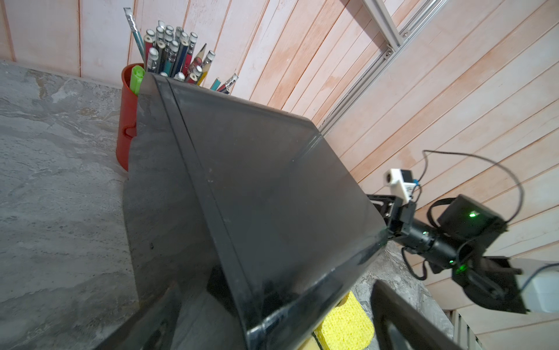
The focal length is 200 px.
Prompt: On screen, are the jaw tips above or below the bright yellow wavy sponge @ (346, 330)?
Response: Above.

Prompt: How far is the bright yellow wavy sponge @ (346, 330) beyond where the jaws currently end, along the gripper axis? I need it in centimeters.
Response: About 10.7 cm.

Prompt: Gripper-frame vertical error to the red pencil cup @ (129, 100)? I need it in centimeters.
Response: 6.4 cm up.

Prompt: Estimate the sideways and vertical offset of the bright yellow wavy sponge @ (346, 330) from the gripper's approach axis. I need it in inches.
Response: 4.3 in to the right, 9.4 in down.

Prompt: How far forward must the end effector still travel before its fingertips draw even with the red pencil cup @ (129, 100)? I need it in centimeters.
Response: About 16.1 cm.

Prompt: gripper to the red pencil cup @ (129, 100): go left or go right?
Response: Left.

